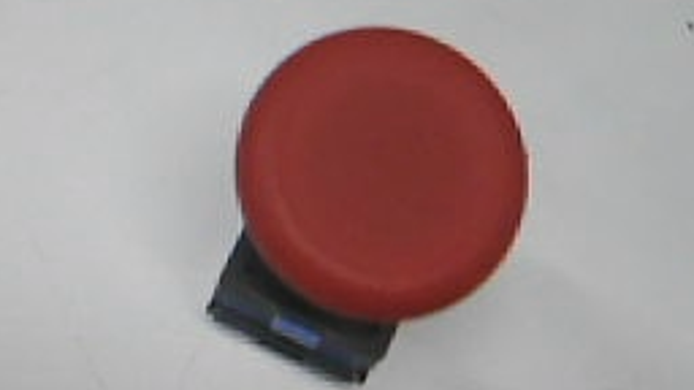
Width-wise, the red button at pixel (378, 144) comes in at 3.8 centimetres.
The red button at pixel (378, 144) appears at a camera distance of 17.3 centimetres.
